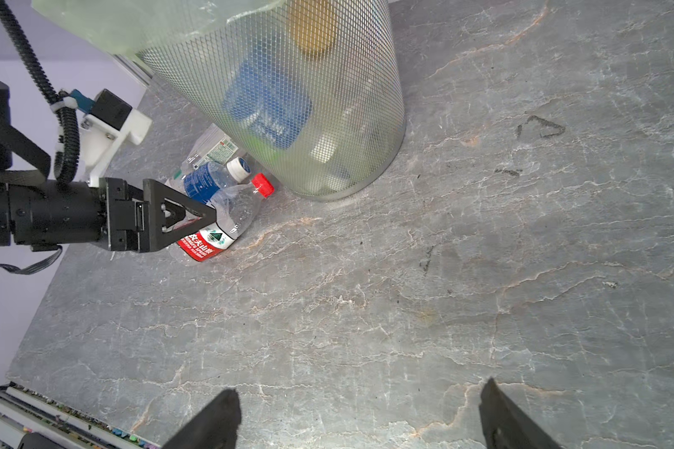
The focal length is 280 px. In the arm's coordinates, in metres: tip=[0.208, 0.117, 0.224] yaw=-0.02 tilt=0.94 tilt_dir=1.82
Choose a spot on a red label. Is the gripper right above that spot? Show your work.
Red label: pixel (213, 236)
Spot straight below the gripper: (431, 387)
Offset right in the image: about -0.287 m
Offset up in the image: about 0.185 m
Image right, in the arm's axes = (cos(yaw), sin(yaw)) = (cos(-0.02), sin(-0.02)) = (1.000, -0.020)
Image up, in the arm's axes = (-sin(yaw), cos(yaw)) = (0.020, 1.000)
Move = offset right * image right + offset up * image up = -0.287 * (1.000, -0.020) + 0.185 * (0.020, 1.000) = (-0.283, 0.191) m
New position = tip + move = (0.208, 0.117) + (-0.283, 0.191) = (-0.075, 0.308) m
Length of the move = sqrt((-0.283)^2 + 0.191^2) = 0.341 m
Lined up (within 0.02 m)? 0.341 >= 0.02, so no
